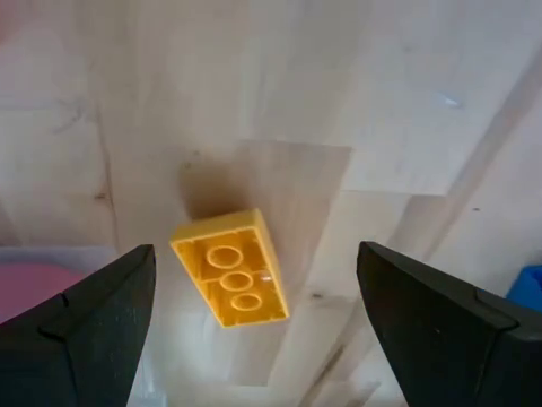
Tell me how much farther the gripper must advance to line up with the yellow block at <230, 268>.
1.2 inches
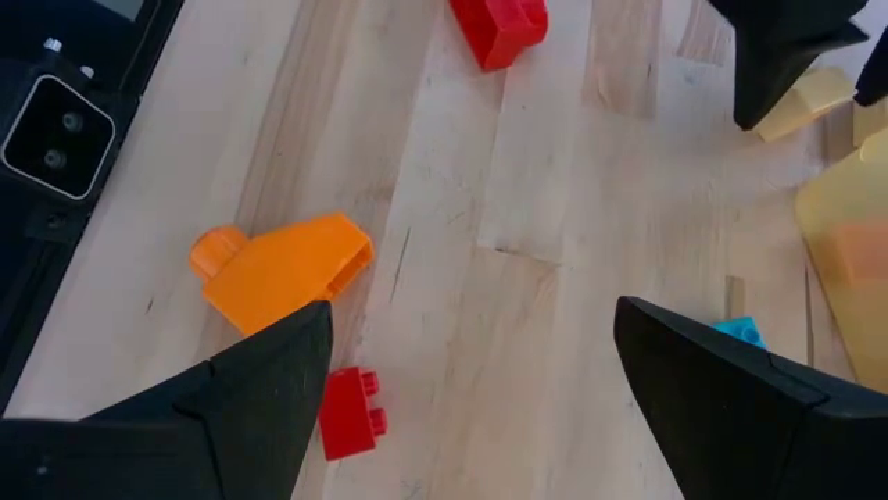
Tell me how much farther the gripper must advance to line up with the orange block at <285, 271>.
3.0 inches
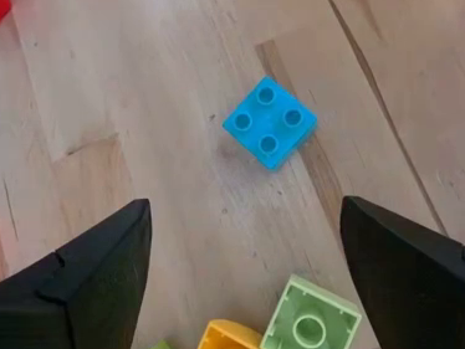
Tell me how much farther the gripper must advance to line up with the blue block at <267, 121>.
3.3 inches
